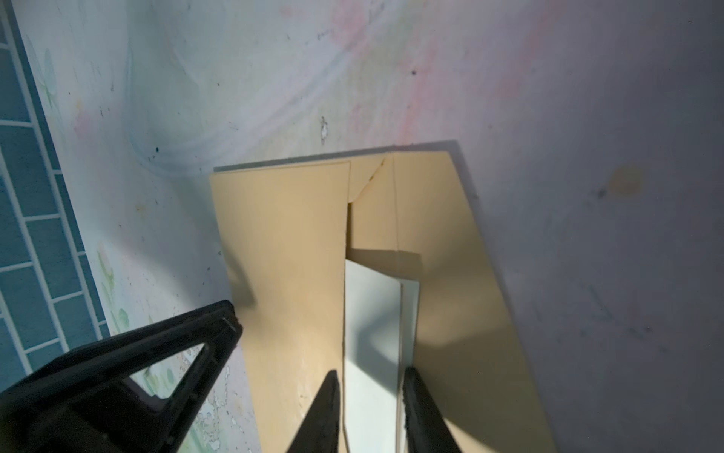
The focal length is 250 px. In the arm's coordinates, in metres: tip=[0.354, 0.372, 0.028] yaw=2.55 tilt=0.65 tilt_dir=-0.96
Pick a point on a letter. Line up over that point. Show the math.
Letter: at (372, 333)
Going straight down, the gripper lands at: (376, 370)
Error right in the picture ≈ -0.001 m
Error up in the picture ≈ 0.015 m
Picture right, in the arm's axes = (cos(yaw), sin(yaw)) = (cos(2.55), sin(2.55)) = (-0.830, 0.558)
Picture up, in the arm's axes = (-sin(yaw), cos(yaw)) = (-0.558, -0.830)
Move = error right × picture right + error up × picture up = -0.001 × (-0.830, 0.558) + 0.015 × (-0.558, -0.830) = (-0.008, -0.013) m
Goal = tip + move = (0.354, 0.372) + (-0.008, -0.013) = (0.346, 0.359) m
Distance to move = √((-0.008)² + (-0.013)²) = 0.015 m
Lined up before the move (within 0.02 m)? 0.015 < 0.02, so yes
